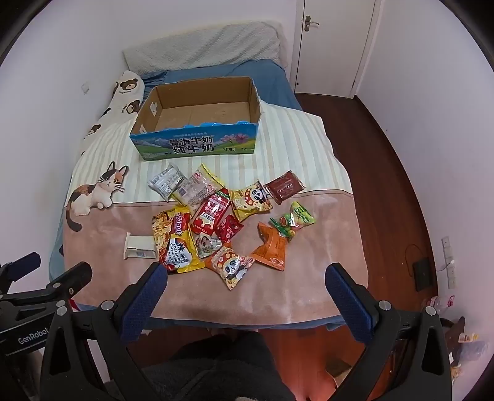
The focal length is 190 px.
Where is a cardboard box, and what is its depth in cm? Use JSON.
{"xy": [210, 116], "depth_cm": 55.3}
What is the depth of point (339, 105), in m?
1.764
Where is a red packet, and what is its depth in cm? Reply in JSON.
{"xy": [211, 210], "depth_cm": 46.1}
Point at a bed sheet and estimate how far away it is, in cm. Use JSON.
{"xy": [271, 84], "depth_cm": 115.2}
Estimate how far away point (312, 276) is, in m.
0.399
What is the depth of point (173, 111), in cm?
55.9
